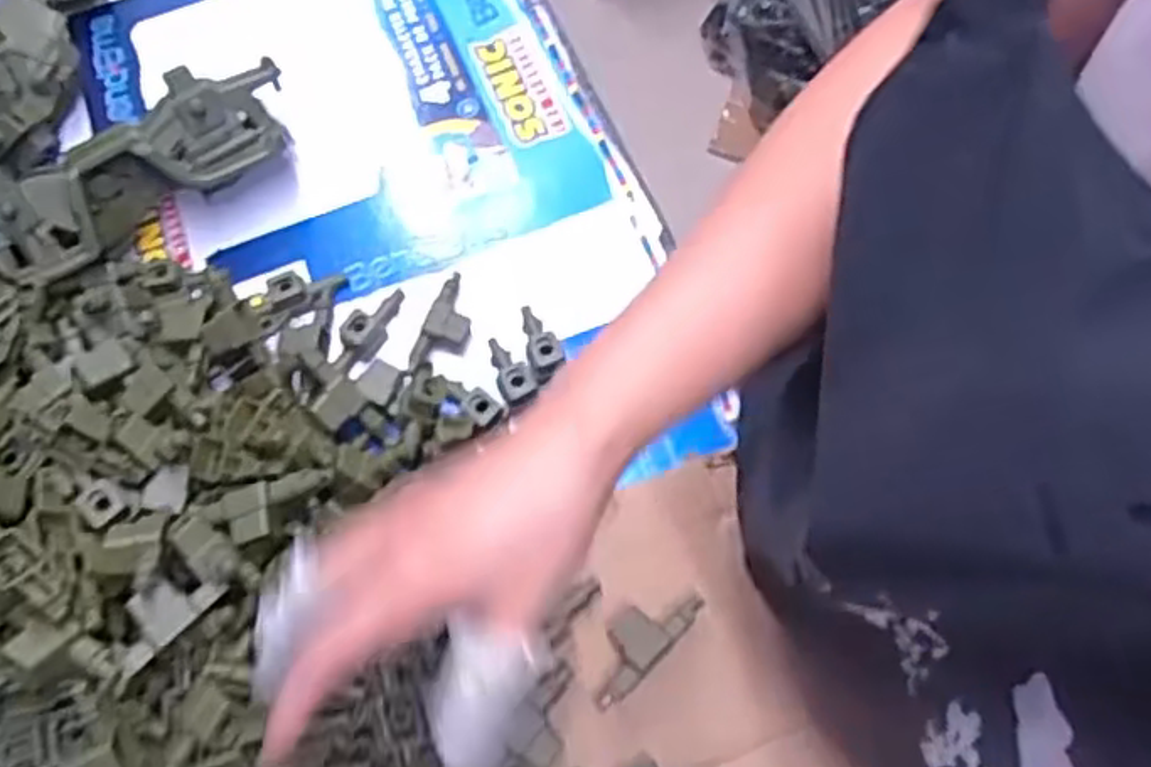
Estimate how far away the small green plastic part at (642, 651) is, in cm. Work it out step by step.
Edge pixels: (698, 594), (595, 704)
Real size ≈ 7.2 cm
Size in the image = √((698 - 595)² + (704 - 594)²) = 151 px
Focal length ≈ 1000 px
Distance = focal length × real size / size in the image = 1000 × 7.2 / 151 = 47.7 cm
